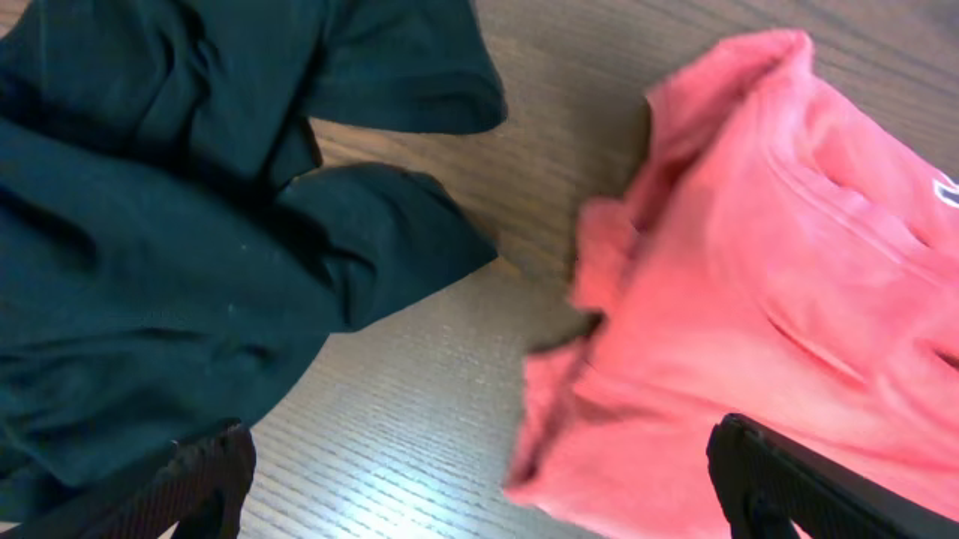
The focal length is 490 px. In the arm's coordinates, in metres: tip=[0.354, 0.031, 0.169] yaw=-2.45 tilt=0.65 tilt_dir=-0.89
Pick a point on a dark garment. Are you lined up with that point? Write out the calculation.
Dark garment: at (191, 267)
Where the gripper would land if lowered straight down: (479, 393)
Error right in the image ~ -0.146 m
Error up in the image ~ 0.062 m
Image right, in the arm's axes = (cos(yaw), sin(yaw)) = (cos(-2.45), sin(-2.45)) = (-0.770, -0.638)
Image up, in the arm's axes = (-sin(yaw), cos(yaw)) = (0.638, -0.770)
Move = error right * image right + error up * image up = -0.146 * (-0.770, -0.638) + 0.062 * (0.638, -0.770) = (0.152, 0.045) m
Target = tip + move = (0.354, 0.031) + (0.152, 0.045) = (0.506, 0.076) m
Distance to move = sqrt(0.152**2 + 0.045**2) = 0.159 m
Lined up (within 0.02 m)? 0.159 >= 0.02, so no
